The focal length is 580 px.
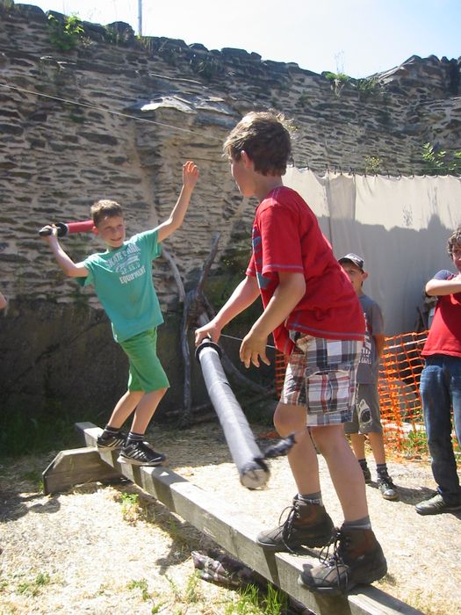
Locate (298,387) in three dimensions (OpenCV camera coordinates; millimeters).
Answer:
(255, 296, 2174)

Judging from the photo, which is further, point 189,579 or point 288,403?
point 189,579

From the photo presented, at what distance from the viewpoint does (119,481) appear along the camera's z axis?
13.9 feet

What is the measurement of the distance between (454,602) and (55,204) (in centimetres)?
551

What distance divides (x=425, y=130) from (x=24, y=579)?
996cm

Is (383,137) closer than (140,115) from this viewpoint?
No

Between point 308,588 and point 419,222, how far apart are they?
19.8 feet

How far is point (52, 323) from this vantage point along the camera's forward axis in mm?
6230

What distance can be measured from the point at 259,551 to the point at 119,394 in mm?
4284

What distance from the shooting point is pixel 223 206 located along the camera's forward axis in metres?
7.51

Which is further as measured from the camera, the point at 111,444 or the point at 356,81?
the point at 356,81

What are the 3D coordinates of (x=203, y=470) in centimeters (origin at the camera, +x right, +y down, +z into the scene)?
(-22, 134, 478)

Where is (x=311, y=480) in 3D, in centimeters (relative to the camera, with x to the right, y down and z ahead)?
(31, 66, 224)

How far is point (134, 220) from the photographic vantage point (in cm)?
696

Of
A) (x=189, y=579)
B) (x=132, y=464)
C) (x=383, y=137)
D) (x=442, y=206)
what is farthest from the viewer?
(x=383, y=137)

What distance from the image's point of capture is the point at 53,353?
6172 millimetres

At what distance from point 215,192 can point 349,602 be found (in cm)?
608

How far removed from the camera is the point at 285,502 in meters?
3.84

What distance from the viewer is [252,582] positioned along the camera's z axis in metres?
2.73

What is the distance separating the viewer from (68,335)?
20.6ft

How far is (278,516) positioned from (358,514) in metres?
1.67

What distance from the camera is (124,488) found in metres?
4.12

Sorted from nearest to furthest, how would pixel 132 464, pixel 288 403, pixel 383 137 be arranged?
pixel 288 403 < pixel 132 464 < pixel 383 137
